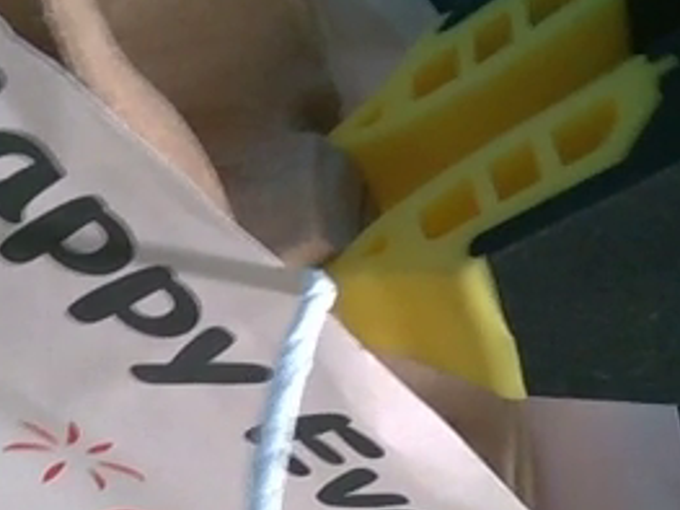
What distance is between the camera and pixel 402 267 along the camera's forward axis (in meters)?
0.168

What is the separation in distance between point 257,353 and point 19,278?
0.117 feet

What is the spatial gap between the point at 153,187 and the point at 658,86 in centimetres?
7.7

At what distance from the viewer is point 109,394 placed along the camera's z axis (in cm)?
15.4

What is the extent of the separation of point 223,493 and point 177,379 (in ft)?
0.095

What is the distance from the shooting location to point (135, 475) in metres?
0.167

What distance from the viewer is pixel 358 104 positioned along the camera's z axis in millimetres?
220

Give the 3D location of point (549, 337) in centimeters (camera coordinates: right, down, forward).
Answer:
(3.4, 1.4, 16.9)

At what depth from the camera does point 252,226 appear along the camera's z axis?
175 mm

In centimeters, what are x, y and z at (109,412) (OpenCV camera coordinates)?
(-3.7, 2.5, 15.6)

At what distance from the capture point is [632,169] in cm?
15.1

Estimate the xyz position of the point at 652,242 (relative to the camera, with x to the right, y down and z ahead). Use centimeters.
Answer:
(4.5, -0.1, 15.6)

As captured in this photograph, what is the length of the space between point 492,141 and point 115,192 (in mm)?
84

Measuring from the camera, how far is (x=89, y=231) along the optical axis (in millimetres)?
132

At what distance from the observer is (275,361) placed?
0.485 feet

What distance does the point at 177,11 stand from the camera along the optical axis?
0.649 feet

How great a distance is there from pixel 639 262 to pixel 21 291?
0.300 ft
